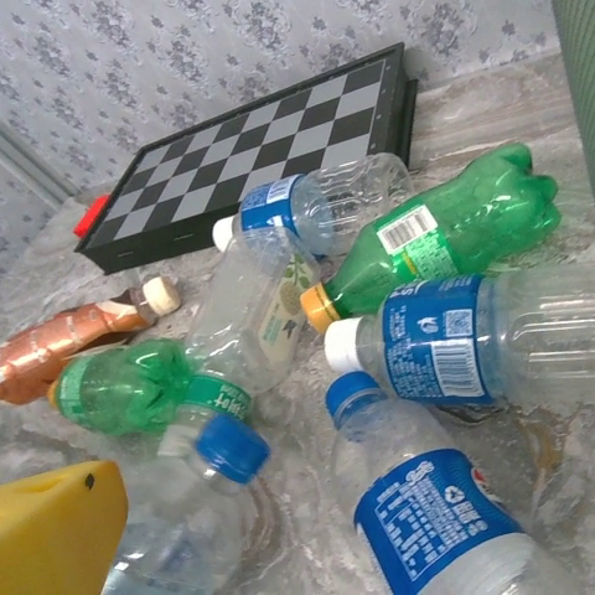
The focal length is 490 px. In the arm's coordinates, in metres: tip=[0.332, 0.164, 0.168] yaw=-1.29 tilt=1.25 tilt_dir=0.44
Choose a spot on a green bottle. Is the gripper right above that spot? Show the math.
Green bottle: pixel (455, 237)
Where the gripper would land: (488, 589)
Error right in the picture ≈ 0.015 m, after correcting for the viewing angle (in raw pixels, the point is left of the landing spot)
Error up in the picture ≈ 0.165 m
Picture right, in the arm's axes = (cos(yaw), sin(yaw)) = (cos(-1.29), sin(-1.29)) = (0.277, -0.961)
Picture up, in the arm's axes = (-sin(yaw), cos(yaw)) = (0.961, 0.277)
Move = error right × picture right + error up × picture up = 0.015 × (0.277, -0.961) + 0.165 × (0.961, 0.277) = (0.163, 0.031) m
Goal = tip + move = (0.332, 0.164) + (0.163, 0.031) = (0.495, 0.195) m
Length of the move = √(0.163² + 0.031²) = 0.166 m
Lined up (within 0.02 m)? 0.166 ≥ 0.02, so no
